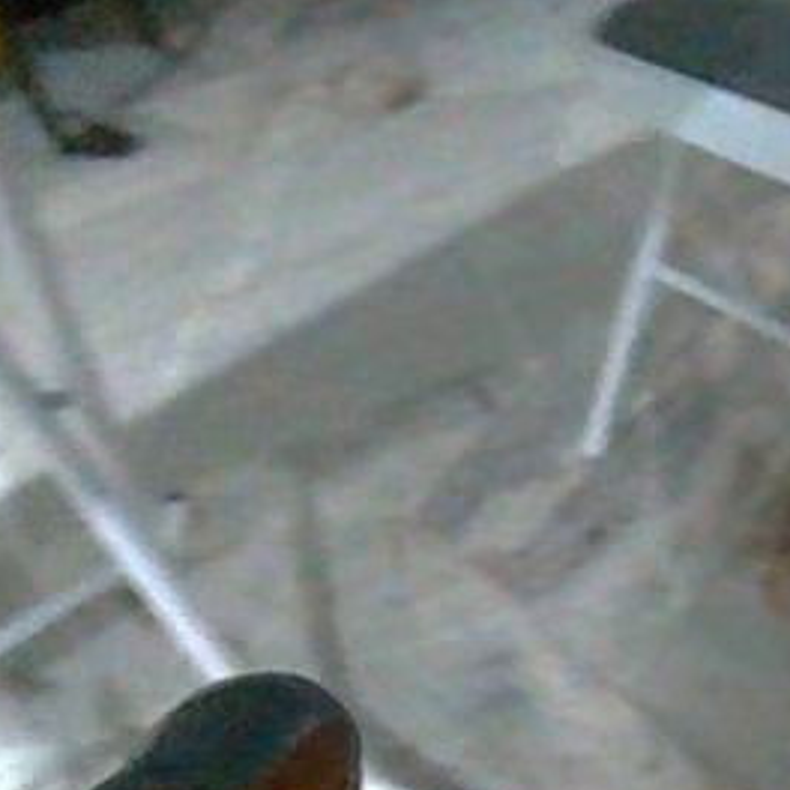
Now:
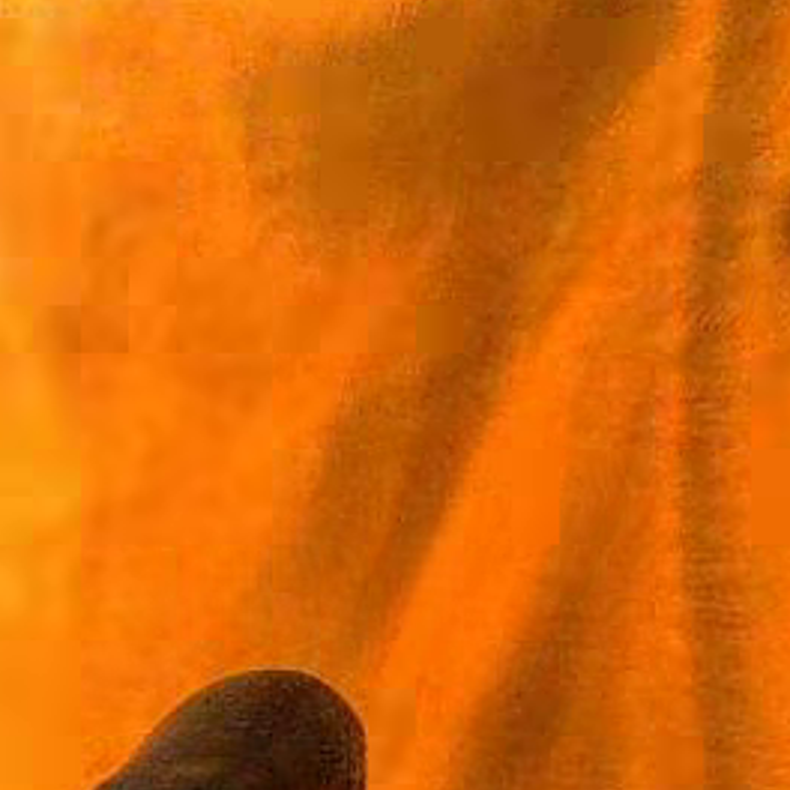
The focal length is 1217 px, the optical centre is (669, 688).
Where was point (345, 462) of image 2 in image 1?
out of view
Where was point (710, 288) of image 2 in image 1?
out of view
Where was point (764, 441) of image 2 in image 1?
out of view
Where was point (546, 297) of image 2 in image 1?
out of view
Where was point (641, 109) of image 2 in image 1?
out of view
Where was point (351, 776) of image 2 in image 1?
on the gripper
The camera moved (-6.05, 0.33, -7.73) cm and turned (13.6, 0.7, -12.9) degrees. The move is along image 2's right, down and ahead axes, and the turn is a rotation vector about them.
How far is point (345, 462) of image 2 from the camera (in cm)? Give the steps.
Same point in image 1: out of view, so can't triangulate
Depth by eye ≈ 10.8 cm
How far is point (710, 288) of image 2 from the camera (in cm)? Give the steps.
Same point in image 1: out of view, so can't triangulate
Depth by eye ≈ 8.7 cm
